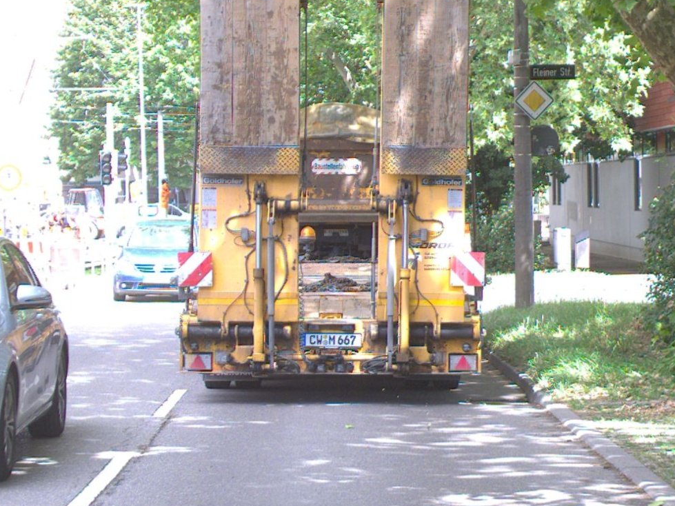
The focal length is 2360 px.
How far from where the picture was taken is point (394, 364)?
64.0 ft

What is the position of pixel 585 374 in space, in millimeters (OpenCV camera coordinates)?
(2144, 1046, 20447)

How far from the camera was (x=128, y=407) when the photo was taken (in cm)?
1999

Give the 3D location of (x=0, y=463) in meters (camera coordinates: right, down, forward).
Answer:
(-2.01, 1.25, 14.14)

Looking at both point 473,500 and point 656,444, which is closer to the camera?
point 473,500

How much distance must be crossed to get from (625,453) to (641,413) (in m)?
2.82

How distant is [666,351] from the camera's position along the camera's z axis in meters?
23.2

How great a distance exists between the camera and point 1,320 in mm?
14812

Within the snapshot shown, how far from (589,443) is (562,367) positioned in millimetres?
4761

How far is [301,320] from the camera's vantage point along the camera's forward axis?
19320 mm

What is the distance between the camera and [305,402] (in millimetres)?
20870

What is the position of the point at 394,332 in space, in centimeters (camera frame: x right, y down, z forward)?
(47, 65, 1946)

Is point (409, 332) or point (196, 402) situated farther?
point (196, 402)

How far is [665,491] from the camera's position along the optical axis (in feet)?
44.5

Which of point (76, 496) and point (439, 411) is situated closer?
point (76, 496)

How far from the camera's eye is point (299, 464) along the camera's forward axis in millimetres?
15512

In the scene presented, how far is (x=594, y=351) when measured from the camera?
21.8 m

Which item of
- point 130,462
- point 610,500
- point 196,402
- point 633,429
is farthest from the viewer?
point 196,402

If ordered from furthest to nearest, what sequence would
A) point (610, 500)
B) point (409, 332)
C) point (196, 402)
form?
point (196, 402)
point (409, 332)
point (610, 500)

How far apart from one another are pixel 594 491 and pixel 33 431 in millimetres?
3358

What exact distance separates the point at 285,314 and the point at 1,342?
5399 mm

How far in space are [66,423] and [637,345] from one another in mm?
7899

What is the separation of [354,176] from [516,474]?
15.6m
